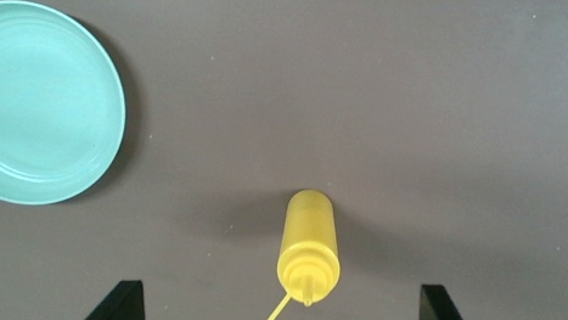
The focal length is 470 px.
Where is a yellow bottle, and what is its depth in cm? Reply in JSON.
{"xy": [310, 254], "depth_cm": 35.4}
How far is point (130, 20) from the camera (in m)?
0.46
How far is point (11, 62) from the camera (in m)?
0.46
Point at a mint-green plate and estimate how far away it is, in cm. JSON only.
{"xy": [23, 102], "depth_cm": 47.1}
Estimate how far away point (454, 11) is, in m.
0.46
